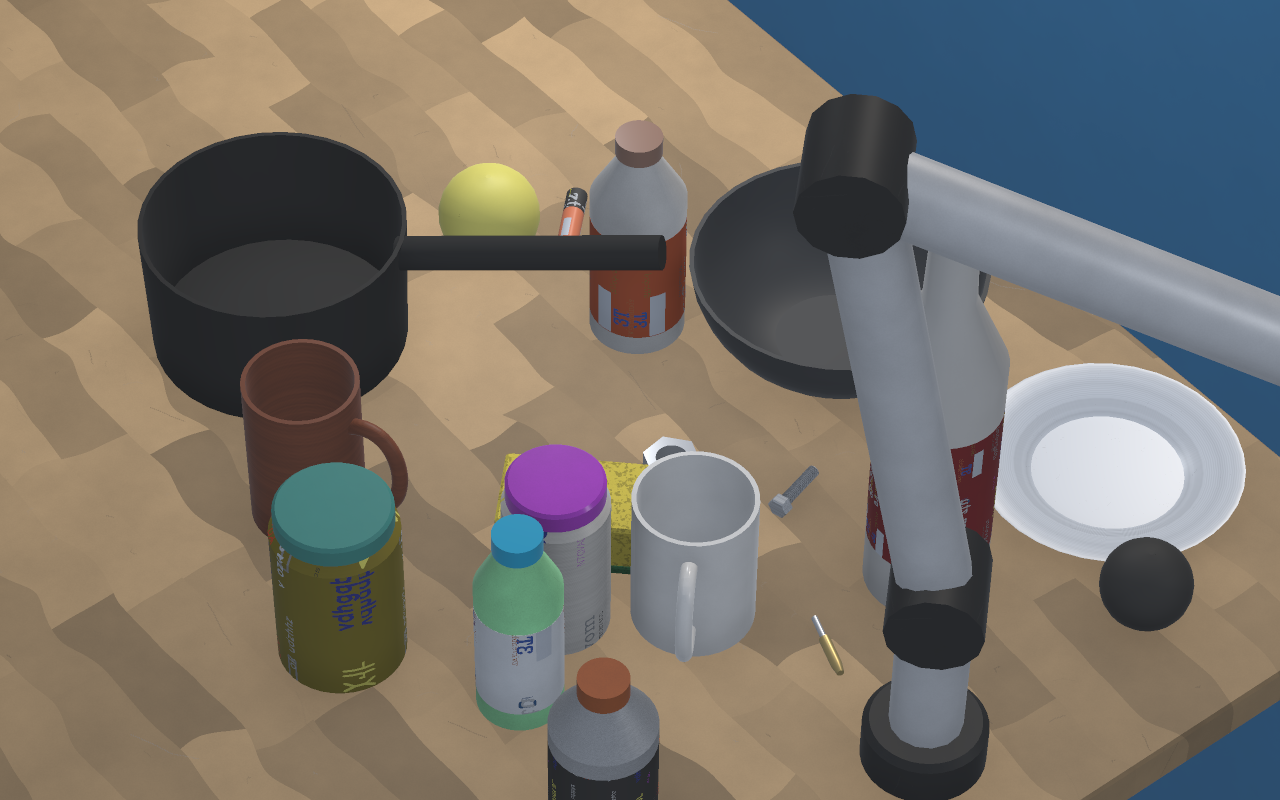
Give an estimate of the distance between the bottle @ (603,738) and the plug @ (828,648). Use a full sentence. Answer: The bottle @ (603,738) and the plug @ (828,648) sit about 22 cm from each other.
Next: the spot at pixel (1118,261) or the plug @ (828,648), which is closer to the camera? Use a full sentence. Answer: When the spot at pixel (1118,261) and the plug @ (828,648) are compared by distance to the camera, the closer is the spot at pixel (1118,261).
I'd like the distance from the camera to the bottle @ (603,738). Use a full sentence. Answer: The estimated depth of the bottle @ (603,738) from the camera is 217 cm.
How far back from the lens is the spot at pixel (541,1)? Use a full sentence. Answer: The z-distance from the camera to the spot at pixel (541,1) is 276 cm.
